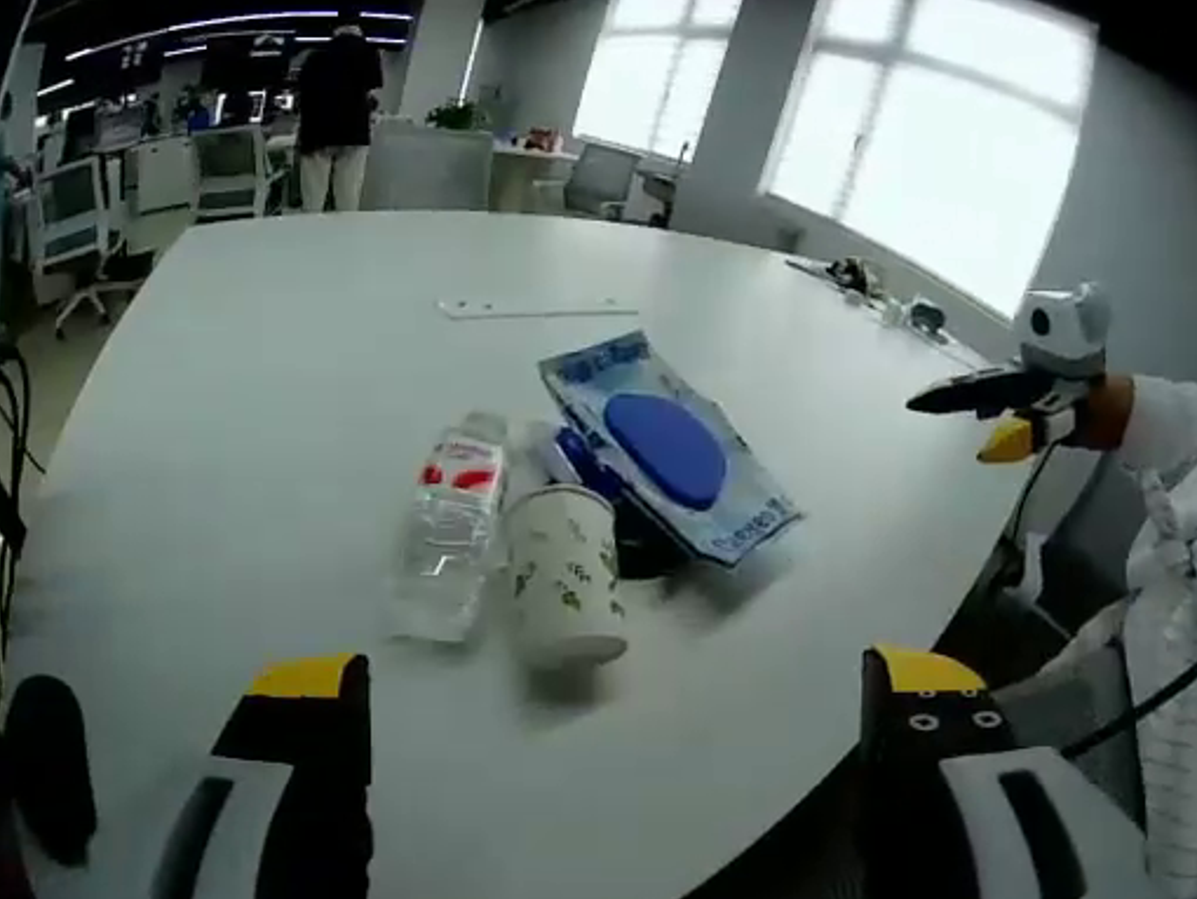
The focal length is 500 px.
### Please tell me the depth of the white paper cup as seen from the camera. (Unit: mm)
Depth: 220 mm.

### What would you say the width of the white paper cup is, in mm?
About 58 mm.

